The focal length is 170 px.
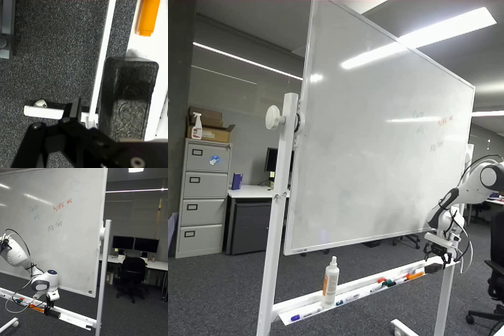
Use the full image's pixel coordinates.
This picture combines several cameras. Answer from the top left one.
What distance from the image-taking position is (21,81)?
935mm

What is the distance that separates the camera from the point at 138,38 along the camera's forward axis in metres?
0.190

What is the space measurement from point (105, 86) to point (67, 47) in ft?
2.441

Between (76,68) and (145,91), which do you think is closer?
(145,91)

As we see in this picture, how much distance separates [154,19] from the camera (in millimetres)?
177

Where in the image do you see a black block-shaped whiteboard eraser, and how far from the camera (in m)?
(130, 93), 0.166 m

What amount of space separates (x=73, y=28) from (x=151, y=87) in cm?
75.6

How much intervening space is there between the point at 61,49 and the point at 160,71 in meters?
0.732

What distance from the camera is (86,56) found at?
89.3 cm

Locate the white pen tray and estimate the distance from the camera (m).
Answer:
(163, 60), 0.200 m

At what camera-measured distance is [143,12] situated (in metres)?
0.177

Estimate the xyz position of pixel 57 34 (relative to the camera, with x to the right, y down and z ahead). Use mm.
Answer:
(-134, -249, 867)

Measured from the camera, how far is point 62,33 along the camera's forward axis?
34.05 inches

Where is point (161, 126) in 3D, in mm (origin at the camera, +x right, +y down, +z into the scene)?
(102, 56, 216)

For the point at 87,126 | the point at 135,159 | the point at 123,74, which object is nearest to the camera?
the point at 135,159

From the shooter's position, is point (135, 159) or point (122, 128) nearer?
point (135, 159)

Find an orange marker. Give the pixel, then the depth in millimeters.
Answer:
[148,17], 175 millimeters

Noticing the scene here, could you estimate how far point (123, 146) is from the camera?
8.6 centimetres

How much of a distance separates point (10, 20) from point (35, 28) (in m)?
0.116

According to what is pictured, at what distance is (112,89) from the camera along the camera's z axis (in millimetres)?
164
